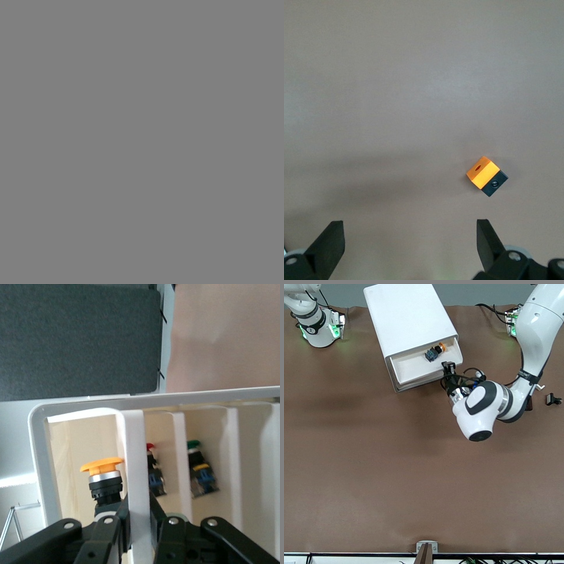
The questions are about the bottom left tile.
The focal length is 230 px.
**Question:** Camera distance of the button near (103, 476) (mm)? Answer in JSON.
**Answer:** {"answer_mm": 186}

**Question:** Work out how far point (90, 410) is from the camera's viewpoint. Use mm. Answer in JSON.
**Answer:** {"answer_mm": 195}

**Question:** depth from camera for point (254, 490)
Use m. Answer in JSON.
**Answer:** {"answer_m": 0.310}

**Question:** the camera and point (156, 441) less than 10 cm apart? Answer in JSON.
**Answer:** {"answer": false}

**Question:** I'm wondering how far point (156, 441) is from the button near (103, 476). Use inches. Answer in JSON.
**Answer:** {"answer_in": 5.5}

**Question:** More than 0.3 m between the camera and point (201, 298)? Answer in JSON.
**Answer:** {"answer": true}

